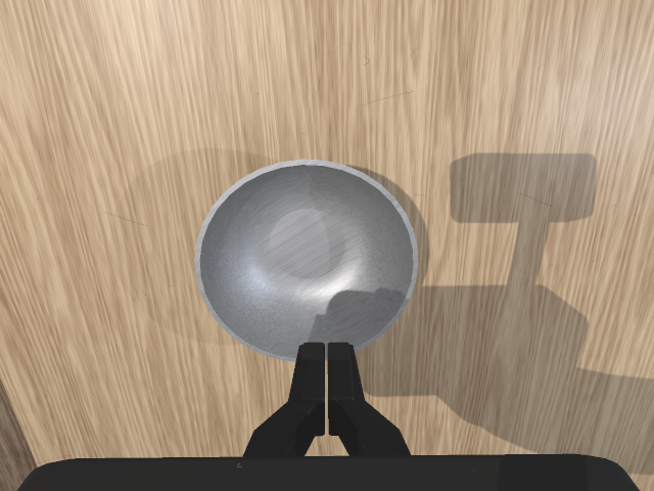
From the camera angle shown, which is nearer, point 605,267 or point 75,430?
point 605,267

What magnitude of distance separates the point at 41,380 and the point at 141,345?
3.39 inches

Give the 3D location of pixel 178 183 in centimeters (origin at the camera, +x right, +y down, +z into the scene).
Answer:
(-9.7, -4.0, 26.3)

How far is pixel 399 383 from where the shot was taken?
0.334m

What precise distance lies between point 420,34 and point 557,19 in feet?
0.268

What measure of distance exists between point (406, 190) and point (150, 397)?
0.844ft

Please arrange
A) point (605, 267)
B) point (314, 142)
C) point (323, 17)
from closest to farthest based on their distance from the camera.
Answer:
1. point (323, 17)
2. point (314, 142)
3. point (605, 267)

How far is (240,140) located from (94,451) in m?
0.294

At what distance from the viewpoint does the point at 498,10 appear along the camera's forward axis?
0.235 metres

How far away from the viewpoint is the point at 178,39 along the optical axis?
0.232 m

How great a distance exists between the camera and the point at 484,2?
0.766ft

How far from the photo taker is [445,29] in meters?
0.237

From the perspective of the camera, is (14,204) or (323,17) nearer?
(323,17)

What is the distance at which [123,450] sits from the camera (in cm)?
34.5

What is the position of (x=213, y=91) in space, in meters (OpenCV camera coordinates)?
(-0.069, -0.093, 0.243)

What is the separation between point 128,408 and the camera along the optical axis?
1.079 feet

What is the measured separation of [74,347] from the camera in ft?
0.999

